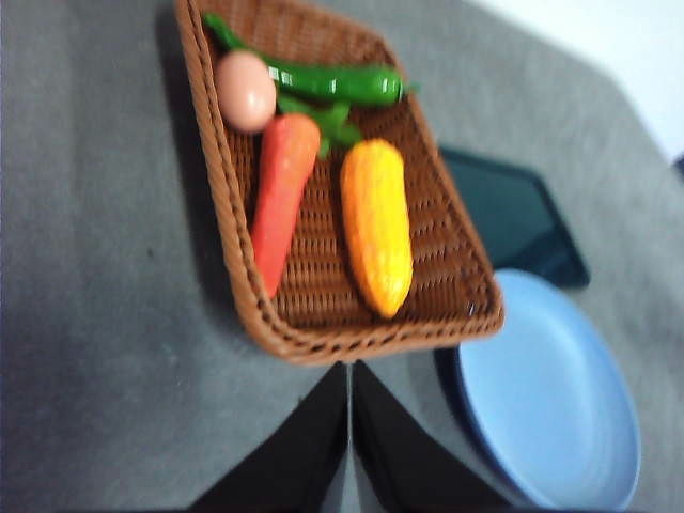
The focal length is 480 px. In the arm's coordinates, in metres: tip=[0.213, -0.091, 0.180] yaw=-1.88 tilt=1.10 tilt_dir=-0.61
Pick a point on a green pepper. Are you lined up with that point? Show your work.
Green pepper: pixel (332, 81)
Where the gripper would land if lowered vertically: (184, 501)
Error right in the picture ≈ 0.040 m
Error up in the picture ≈ 0.301 m
Picture right, in the arm's axes = (cos(yaw), sin(yaw)) = (cos(-1.88), sin(-1.88)) = (-0.304, -0.953)
Picture up, in the arm's axes = (-sin(yaw), cos(yaw)) = (0.953, -0.304)
Move = error right × picture right + error up × picture up = 0.040 × (-0.304, -0.953) + 0.301 × (0.953, -0.304) = (0.275, -0.130) m
New position = tip + move = (0.213, -0.091) + (0.275, -0.130) = (0.488, -0.221) m
Length of the move = √(0.275² + (-0.130)²) = 0.304 m
Lined up (within 0.02 m)? 0.304 ≥ 0.02, so no
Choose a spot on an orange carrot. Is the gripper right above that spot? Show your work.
Orange carrot: pixel (280, 197)
Where the gripper would land if lowered vertically: (184, 501)
Error right in the picture ≈ 0.012 m
Error up in the picture ≈ 0.167 m
Picture right, in the arm's axes = (cos(yaw), sin(yaw)) = (cos(-1.88), sin(-1.88)) = (-0.304, -0.953)
Picture up, in the arm's axes = (-sin(yaw), cos(yaw)) = (0.953, -0.304)
Move = error right × picture right + error up × picture up = 0.012 × (-0.304, -0.953) + 0.167 × (0.953, -0.304) = (0.156, -0.062) m
New position = tip + move = (0.213, -0.091) + (0.156, -0.062) = (0.369, -0.153) m
Length of the move = √(0.156² + (-0.062)²) = 0.168 m
Lined up (within 0.02 m)? 0.168 ≥ 0.02, so no
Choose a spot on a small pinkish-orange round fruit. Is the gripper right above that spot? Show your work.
Small pinkish-orange round fruit: pixel (247, 90)
Where the gripper would land if lowered vertically: (184, 501)
Error right in the picture ≈ -0.024 m, ignoring height (the point only appears right of the landing spot because of the viewpoint)
Error up in the picture ≈ 0.239 m
Picture right, in the arm's axes = (cos(yaw), sin(yaw)) = (cos(-1.88), sin(-1.88)) = (-0.304, -0.953)
Picture up, in the arm's axes = (-sin(yaw), cos(yaw)) = (0.953, -0.304)
Move = error right × picture right + error up × picture up = -0.024 × (-0.304, -0.953) + 0.239 × (0.953, -0.304) = (0.235, -0.050) m
New position = tip + move = (0.213, -0.091) + (0.235, -0.050) = (0.448, -0.141) m
Length of the move = √(0.235² + (-0.050)²) = 0.240 m
Lined up (within 0.02 m)? 0.240 ≥ 0.02, so no
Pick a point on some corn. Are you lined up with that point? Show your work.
Corn: pixel (376, 224)
Where the gripper would land if lowered vertically: (184, 501)
Error right in the picture ≈ 0.077 m
Error up in the picture ≈ 0.165 m
Picture right, in the arm's axes = (cos(yaw), sin(yaw)) = (cos(-1.88), sin(-1.88)) = (-0.304, -0.953)
Picture up, in the arm's axes = (-sin(yaw), cos(yaw)) = (0.953, -0.304)
Move = error right × picture right + error up × picture up = 0.077 × (-0.304, -0.953) + 0.165 × (0.953, -0.304) = (0.134, -0.124) m
New position = tip + move = (0.213, -0.091) + (0.134, -0.124) = (0.347, -0.215) m
Length of the move = √(0.134² + (-0.124)²) = 0.183 m
Lined up (within 0.02 m)? 0.183 ≥ 0.02, so no
